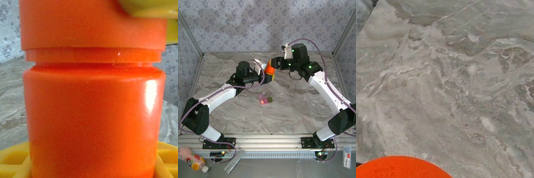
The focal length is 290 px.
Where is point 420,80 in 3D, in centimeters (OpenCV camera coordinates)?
(-4.8, -1.6, 56.6)

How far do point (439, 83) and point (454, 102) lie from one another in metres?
0.056

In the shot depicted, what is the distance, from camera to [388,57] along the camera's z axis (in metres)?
0.648

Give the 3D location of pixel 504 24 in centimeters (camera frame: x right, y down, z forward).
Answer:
(10.1, -11.2, 54.4)

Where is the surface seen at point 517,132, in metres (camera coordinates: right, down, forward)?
(0.102, 0.063, 0.431)

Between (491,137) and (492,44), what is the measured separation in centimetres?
17.5

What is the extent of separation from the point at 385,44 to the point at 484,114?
322 millimetres

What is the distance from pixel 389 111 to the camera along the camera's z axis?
56.2 cm

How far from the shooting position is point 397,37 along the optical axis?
66.4 cm

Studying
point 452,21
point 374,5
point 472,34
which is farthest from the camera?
point 374,5

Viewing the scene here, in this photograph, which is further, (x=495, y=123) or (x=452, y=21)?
(x=452, y=21)

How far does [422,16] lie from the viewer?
0.664m

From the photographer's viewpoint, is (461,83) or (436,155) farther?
(461,83)

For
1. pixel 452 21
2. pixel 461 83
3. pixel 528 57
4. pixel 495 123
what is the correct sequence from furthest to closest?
1. pixel 452 21
2. pixel 461 83
3. pixel 528 57
4. pixel 495 123

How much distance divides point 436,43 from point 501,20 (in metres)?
0.130

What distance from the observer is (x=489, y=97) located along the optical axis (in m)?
0.481

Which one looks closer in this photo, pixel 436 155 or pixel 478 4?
pixel 436 155

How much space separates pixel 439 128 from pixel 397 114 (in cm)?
10.3

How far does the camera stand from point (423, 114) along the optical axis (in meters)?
0.521

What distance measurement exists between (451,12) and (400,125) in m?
0.263

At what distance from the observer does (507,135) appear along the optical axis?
0.435 meters

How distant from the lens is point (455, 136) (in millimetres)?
471

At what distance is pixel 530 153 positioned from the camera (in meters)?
0.408
